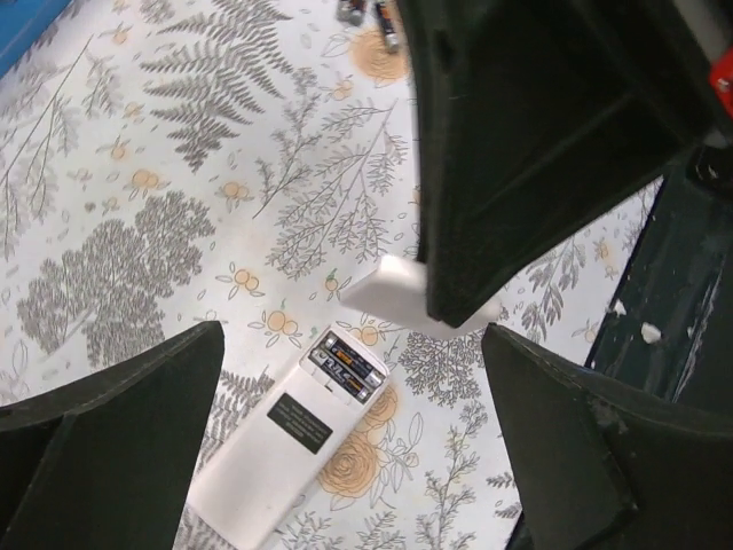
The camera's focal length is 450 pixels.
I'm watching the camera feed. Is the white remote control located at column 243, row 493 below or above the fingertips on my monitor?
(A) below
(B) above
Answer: A
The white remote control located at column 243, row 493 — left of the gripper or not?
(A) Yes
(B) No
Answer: A
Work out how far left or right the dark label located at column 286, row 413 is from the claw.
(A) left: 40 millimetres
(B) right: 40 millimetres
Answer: A
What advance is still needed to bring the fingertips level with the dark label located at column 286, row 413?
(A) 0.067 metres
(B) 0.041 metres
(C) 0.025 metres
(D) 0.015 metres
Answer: C
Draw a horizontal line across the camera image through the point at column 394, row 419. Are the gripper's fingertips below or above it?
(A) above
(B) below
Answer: A
